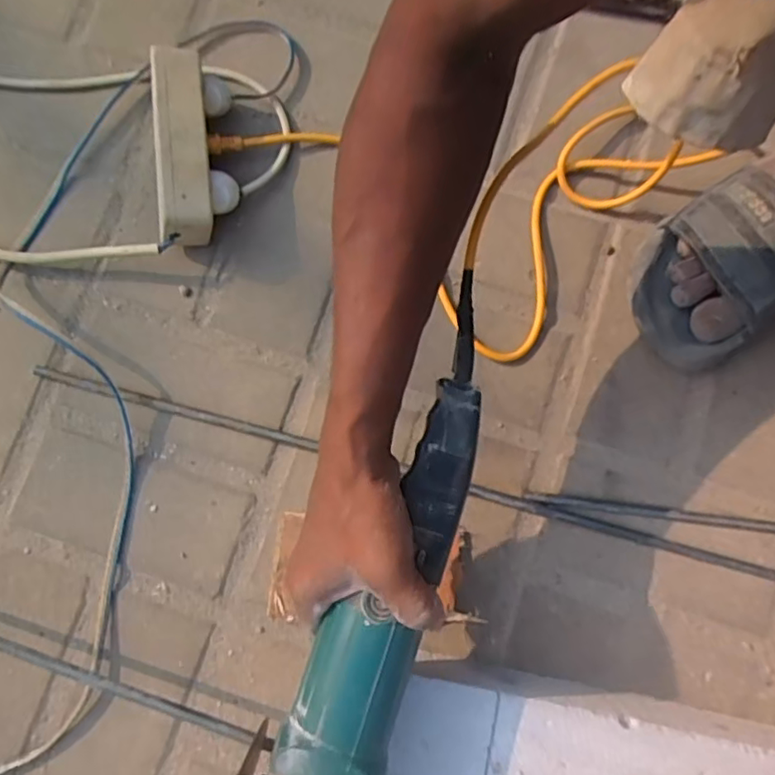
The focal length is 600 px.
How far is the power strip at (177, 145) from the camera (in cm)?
50.8
